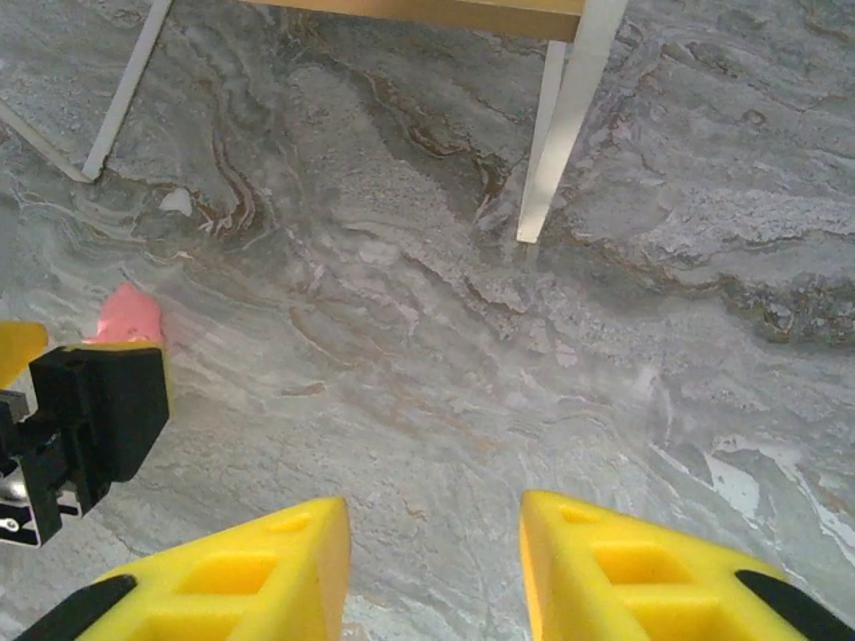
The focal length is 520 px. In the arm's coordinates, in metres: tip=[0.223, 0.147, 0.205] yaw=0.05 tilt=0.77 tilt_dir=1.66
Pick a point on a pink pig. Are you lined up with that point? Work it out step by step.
Pink pig: pixel (128, 319)
Spot straight below the gripper: (449, 505)
Offset right in the picture ≈ -0.170 m
Offset up in the picture ≈ 0.098 m
Picture right, in the arm's axes = (cos(yaw), sin(yaw)) = (cos(0.05), sin(0.05)) = (0.999, 0.050)
Picture up, in the arm's axes = (-sin(yaw), cos(yaw)) = (-0.050, 0.999)
Move = offset right × picture right + offset up × picture up = -0.170 × (0.999, 0.050) + 0.098 × (-0.050, 0.999) = (-0.175, 0.089) m
New position = tip + move = (0.223, 0.147) + (-0.175, 0.089) = (0.048, 0.236) m
Length of the move = √((-0.175)² + 0.089²) = 0.196 m
Lined up (within 0.02 m)? 0.196 ≥ 0.02, so no
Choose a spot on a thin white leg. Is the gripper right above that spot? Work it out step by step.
Thin white leg: pixel (544, 179)
Spot straight below the gripper: (449, 505)
Offset right in the picture ≈ 0.050 m
Offset up in the picture ≈ 0.145 m
Picture right, in the arm's axes = (cos(yaw), sin(yaw)) = (cos(0.05), sin(0.05)) = (0.999, 0.050)
Picture up, in the arm's axes = (-sin(yaw), cos(yaw)) = (-0.050, 0.999)
Move = offset right × picture right + offset up × picture up = 0.050 × (0.999, 0.050) + 0.145 × (-0.050, 0.999) = (0.043, 0.147) m
New position = tip + move = (0.223, 0.147) + (0.043, 0.147) = (0.266, 0.294) m
Length of the move = √(0.043² + 0.147²) = 0.153 m
Lined up (within 0.02 m)? 0.153 ≥ 0.02, so no
